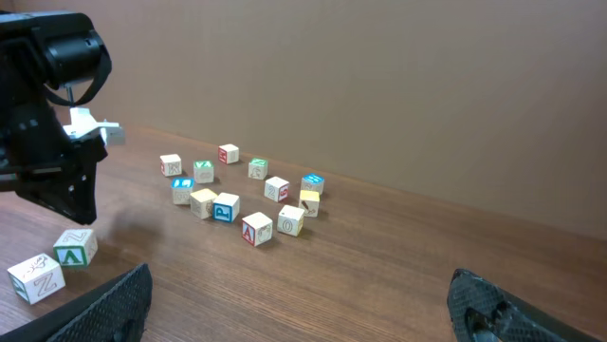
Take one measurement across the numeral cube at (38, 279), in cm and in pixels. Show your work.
Actual span ≈ 4.0 cm
Endpoints: (29, 260), (46, 297)
Span in pixels = sqrt((46 - 29)^2 + (297 - 260)^2) = 41 px
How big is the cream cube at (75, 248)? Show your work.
Actual span ≈ 3.9 cm
Endpoints: (75, 229), (75, 265)
Span in pixels = 265 - 229 = 36 px
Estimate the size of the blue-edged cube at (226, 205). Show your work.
Actual span ≈ 3.9 cm
Endpoints: (225, 221), (227, 194)
Span in pixels = sqrt((227 - 225)^2 + (221 - 194)^2) = 27 px
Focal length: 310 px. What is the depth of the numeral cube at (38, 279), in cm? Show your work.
Distance from the camera = focal length * actual span / span in pixels = 310 * 4.0 / 41 = 30.2 cm
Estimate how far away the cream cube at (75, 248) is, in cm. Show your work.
Distance from the camera = focal length * actual span / span in pixels = 310 * 3.9 / 36 = 33.6 cm
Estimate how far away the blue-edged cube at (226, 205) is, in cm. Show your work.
Distance from the camera = focal length * actual span / span in pixels = 310 * 3.9 / 27 = 44.8 cm
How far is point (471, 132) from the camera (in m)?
0.537
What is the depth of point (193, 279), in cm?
34.0
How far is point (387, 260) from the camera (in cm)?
40.6
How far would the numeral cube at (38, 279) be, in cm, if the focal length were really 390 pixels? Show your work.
Distance from the camera = focal length * actual span / span in pixels = 390 * 4.0 / 41 = 38.0 cm
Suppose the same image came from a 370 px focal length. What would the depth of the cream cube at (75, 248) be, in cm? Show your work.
Distance from the camera = focal length * actual span / span in pixels = 370 * 3.9 / 36 = 40.1 cm
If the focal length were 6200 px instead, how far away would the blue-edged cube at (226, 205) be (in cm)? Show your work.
Distance from the camera = focal length * actual span / span in pixels = 6200 * 3.9 / 27 = 895.6 cm
